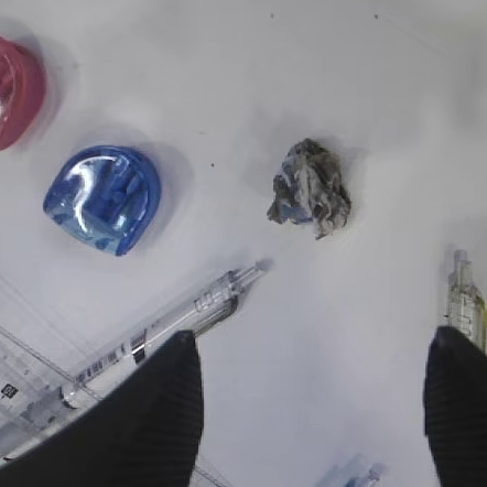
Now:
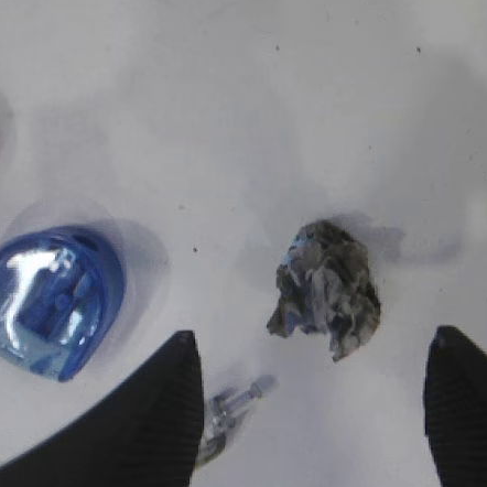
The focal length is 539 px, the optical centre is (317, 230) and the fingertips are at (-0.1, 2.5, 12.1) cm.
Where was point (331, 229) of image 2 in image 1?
[313, 144]
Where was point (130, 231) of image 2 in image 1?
[164, 151]
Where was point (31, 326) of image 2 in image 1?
[95, 214]
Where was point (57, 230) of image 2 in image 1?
[113, 145]
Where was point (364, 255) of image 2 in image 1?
[337, 161]
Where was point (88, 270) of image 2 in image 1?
[138, 173]
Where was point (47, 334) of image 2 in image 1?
[108, 219]
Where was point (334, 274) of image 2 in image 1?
[314, 173]
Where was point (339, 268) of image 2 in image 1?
[318, 170]
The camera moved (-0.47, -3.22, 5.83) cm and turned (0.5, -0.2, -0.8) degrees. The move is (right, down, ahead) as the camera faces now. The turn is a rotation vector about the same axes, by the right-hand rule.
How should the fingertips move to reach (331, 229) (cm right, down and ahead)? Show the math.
In image 1: (313, 144)
Lens distortion: small
With the camera's turn undone = (313, 144) rotated by (-0.5, 0.2, 0.8) degrees = (316, 149)
Parallax in y = 149 - 229 = -80 px
Pixels from centre = 149 - 230 = -81 px
Depth = (focal length × move down - pixels from centre × move ahead) / parallax = (539 × (-3.22) - (-81) × 5.83) / (-80) = (-1735.58 - (-472.23)) / (-80) = -1263.35 / (-80) = 15.8 cm
Right of the camera = (x - centre x) × depth / focal length = (331 - 317) × 15.8 / 539 = 0.4 cm
Down from the camera = (y - centre y) × depth / focal length = (229 - 230) × 15.8 / 539 = 0.0 cm
Offset = (right, down, depth) - fingertips = (0.4, 0.0, 15.8) - (-0.1, 2.5, 12.1) = (0.5, -2.5, 3.7) cm
Between the fingers? no
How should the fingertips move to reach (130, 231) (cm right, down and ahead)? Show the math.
In image 1: (164, 151)
Lens distortion: small
With the camera's turn undone = (164, 151) rotated by (-0.5, 0.2, 0.8) degrees = (167, 154)
Parallax in y = 154 - 231 = -77 px
Pixels from centre = 154 - 230 = -76 px
Depth = (focal length × move down - pixels from centre × move ahead) / parallax = (539 × (-3.22) - (-76) × 5.83) / (-77) = (-1735.58 - (-443.08)) / (-77) = -1292.5 / (-77) = 16.8 cm
Right of the camera = (x - centre x) × depth / focal length = (130 - 317) × 16.8 / 539 = -5.8 cm
Down from the camera = (y - centre y) × depth / focal length = (231 - 230) × 16.8 / 539 = 0.0 cm
Offset = (right, down, depth) - fingertips = (-5.8, 0.0, 16.8) - (-0.1, 2.5, 12.1) = (-5.7, -2.5, 4.7) cm
Between the fingers? no
